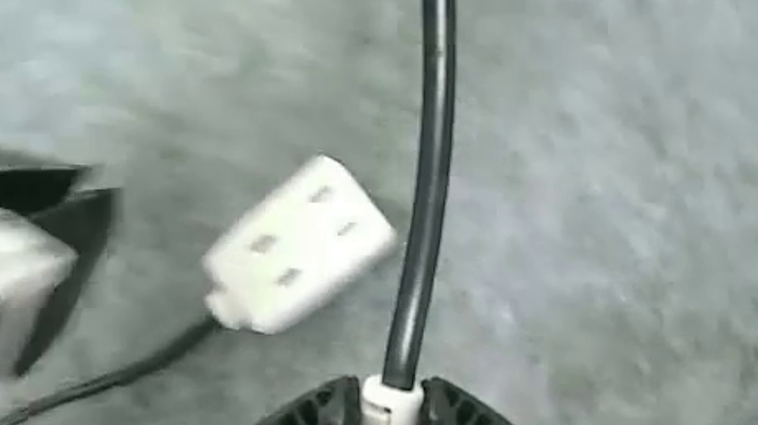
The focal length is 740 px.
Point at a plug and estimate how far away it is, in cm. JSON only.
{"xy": [315, 233], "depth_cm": 21.0}
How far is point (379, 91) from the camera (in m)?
0.233
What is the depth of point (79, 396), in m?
0.228
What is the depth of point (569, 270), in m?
0.231
